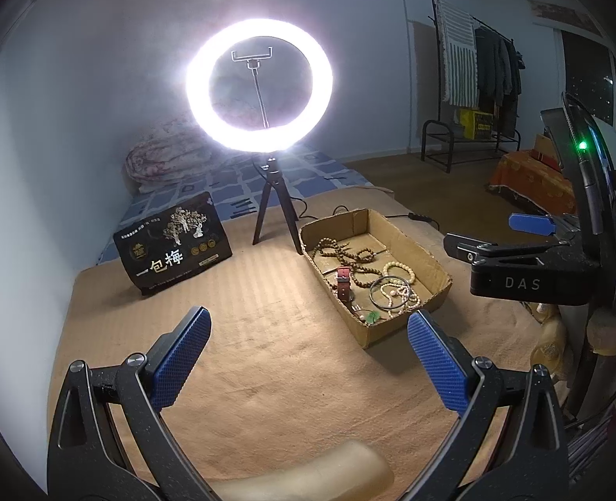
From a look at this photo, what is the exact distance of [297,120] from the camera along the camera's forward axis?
399 mm

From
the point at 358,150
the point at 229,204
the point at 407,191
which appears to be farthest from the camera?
the point at 358,150

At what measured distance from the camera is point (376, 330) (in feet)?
0.95

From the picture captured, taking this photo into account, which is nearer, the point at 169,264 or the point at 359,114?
the point at 169,264

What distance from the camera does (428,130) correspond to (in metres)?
1.78

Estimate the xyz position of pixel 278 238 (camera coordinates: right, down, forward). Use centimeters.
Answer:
(-6.9, -2.7, 56.2)

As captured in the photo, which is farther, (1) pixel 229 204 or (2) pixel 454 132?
(2) pixel 454 132

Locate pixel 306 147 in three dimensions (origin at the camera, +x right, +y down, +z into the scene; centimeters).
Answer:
(-1.0, -56.3, 124.0)

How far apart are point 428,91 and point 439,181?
101.7 centimetres

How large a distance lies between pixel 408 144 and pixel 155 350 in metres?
2.41

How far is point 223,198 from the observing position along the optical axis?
2.660 ft

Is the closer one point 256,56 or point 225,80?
point 256,56

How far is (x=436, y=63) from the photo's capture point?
5.003 ft

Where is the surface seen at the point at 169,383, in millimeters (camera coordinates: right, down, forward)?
(-49, 48, 66)

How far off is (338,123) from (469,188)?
1123mm

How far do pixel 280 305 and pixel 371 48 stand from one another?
2024mm

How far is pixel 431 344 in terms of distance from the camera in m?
0.09

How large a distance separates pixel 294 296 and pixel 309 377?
0.508 ft

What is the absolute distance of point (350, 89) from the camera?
156.3cm

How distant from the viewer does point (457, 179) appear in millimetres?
1516

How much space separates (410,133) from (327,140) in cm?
86.2

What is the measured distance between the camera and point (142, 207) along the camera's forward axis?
0.88m

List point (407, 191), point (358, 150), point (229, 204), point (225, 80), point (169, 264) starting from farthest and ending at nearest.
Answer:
1. point (358, 150)
2. point (407, 191)
3. point (229, 204)
4. point (169, 264)
5. point (225, 80)
